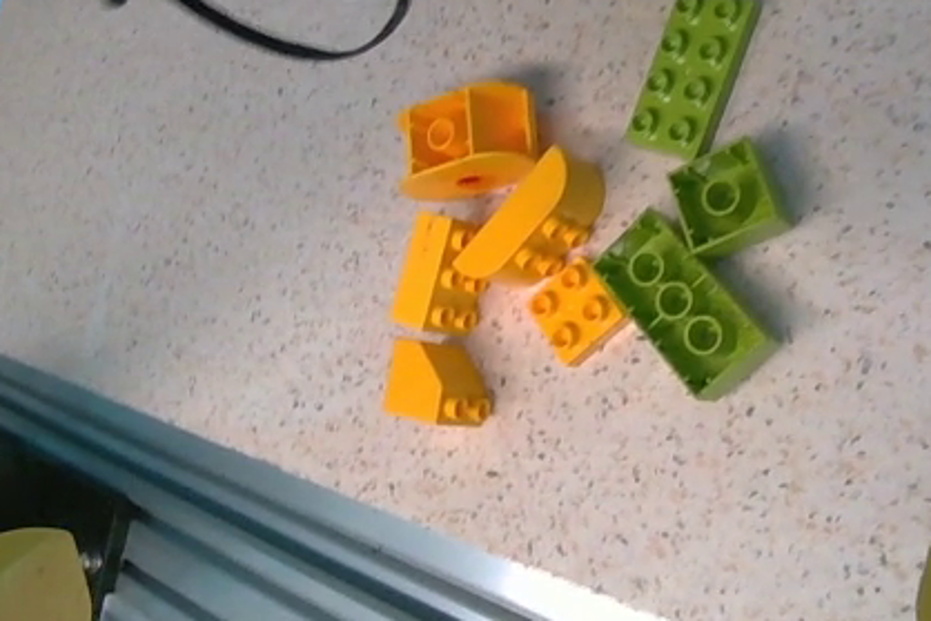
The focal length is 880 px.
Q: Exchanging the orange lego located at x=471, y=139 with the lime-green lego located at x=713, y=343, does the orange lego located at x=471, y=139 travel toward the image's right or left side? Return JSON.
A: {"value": "right"}
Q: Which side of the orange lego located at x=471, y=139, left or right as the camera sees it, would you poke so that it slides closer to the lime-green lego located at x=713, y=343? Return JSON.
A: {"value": "left"}
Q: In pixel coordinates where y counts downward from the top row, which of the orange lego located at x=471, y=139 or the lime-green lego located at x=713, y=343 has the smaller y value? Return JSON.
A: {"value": "the orange lego"}
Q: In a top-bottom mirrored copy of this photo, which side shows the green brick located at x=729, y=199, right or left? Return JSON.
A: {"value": "right"}
